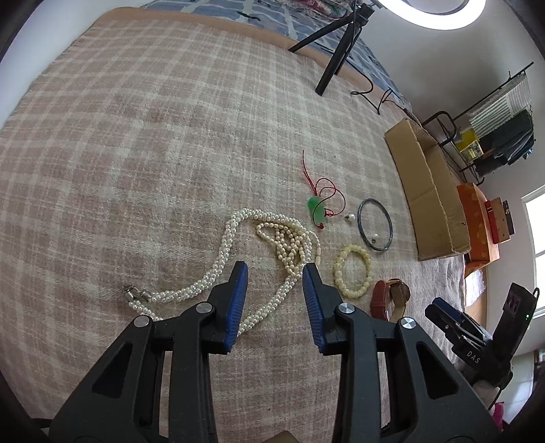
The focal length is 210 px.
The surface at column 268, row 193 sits 20cm from the camera.
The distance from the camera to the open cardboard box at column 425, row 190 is 27cm.
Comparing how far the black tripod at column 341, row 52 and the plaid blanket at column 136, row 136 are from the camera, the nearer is the plaid blanket.
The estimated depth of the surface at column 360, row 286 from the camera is 21cm.
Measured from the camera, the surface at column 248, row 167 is 20cm away.
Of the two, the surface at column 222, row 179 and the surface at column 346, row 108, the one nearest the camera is the surface at column 222, row 179.
